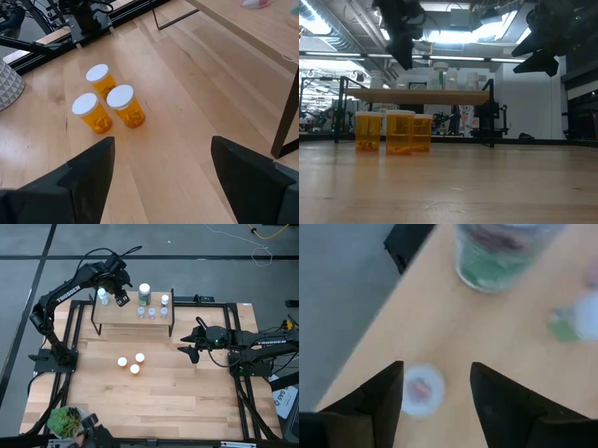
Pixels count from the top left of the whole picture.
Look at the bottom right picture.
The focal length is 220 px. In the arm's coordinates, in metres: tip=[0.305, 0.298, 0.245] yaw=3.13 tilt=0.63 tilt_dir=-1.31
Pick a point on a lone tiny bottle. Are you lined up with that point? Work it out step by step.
Lone tiny bottle: at (421, 389)
Spot straight below the gripper: (448, 381)
Gap right in the picture ≈ -0.024 m
Gap up in the picture ≈ -0.007 m
Picture right, in the arm's axes = (cos(yaw), sin(yaw)) = (cos(3.13), sin(3.13)) = (-1.000, 0.012)
Picture up, in the arm's axes = (-sin(yaw), cos(yaw)) = (-0.012, -1.000)
Move = gap right · picture right + gap up · picture up = -0.024 · (-1.000, 0.012) + (-0.007) · (-0.012, -1.000) = (0.024, 0.007) m
Target = tip + move = (0.305, 0.298) + (0.024, 0.007) = (0.329, 0.305) m
Distance to move = √(0.024² + 0.007²) = 0.025 m
Lined up (within 0.02 m)? 0.025 ≥ 0.02, so no
